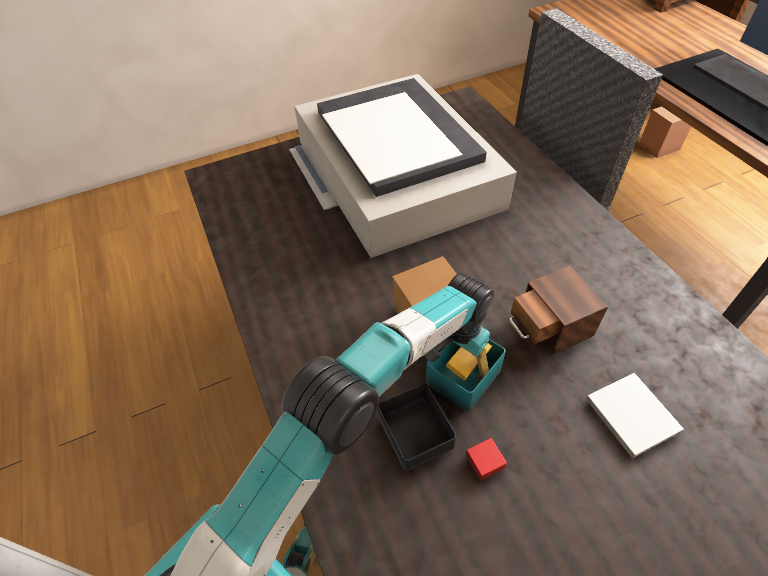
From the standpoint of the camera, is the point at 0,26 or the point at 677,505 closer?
the point at 677,505

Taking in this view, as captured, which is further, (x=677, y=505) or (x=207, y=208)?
(x=207, y=208)

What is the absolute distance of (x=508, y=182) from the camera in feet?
4.780

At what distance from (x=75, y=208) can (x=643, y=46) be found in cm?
284.1

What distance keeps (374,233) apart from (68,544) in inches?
57.13

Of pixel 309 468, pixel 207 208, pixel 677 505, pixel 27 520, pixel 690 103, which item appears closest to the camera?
pixel 309 468

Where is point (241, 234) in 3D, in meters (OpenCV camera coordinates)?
(-0.419, -0.157, 1.528)

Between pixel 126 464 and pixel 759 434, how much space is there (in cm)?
191.0

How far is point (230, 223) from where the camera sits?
155.9cm

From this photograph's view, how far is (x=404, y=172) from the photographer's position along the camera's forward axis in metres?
1.386

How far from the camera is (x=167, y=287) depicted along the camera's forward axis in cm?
238.3

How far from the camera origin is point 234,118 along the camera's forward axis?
9.549 feet

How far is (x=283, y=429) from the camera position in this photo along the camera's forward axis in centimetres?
67.6

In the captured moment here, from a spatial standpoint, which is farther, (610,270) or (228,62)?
(228,62)

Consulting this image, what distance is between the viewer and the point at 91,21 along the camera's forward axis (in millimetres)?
2303

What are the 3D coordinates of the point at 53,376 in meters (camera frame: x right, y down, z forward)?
(-1.343, 0.360, 2.109)

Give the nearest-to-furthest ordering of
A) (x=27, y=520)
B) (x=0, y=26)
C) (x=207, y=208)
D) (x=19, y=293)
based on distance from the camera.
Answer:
(x=207, y=208) → (x=27, y=520) → (x=0, y=26) → (x=19, y=293)

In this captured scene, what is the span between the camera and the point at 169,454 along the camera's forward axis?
188.3cm

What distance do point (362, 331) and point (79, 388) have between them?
56.12 inches

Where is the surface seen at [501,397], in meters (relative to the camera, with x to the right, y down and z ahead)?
(0.264, 0.246, 1.167)

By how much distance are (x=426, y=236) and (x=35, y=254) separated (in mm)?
2127

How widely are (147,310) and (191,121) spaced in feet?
3.700

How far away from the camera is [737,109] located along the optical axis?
1830mm
